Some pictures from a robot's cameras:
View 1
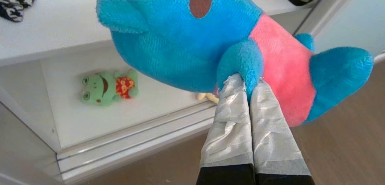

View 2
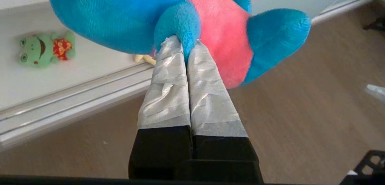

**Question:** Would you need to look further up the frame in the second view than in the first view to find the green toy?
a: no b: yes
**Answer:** b: yes

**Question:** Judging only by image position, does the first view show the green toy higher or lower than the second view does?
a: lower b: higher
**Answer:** a: lower

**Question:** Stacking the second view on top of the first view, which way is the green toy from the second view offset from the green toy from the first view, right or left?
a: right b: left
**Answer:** b: left

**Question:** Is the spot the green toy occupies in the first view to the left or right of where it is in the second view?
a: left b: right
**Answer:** b: right

